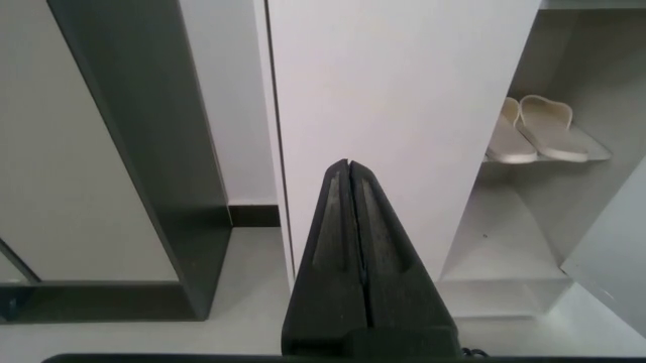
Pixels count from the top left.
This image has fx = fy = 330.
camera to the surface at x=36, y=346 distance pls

approximately 58 centimetres

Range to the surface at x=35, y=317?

approximately 61 centimetres

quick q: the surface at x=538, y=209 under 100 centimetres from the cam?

yes

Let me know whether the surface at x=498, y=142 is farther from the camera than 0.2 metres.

yes

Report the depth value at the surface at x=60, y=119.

approximately 34 centimetres

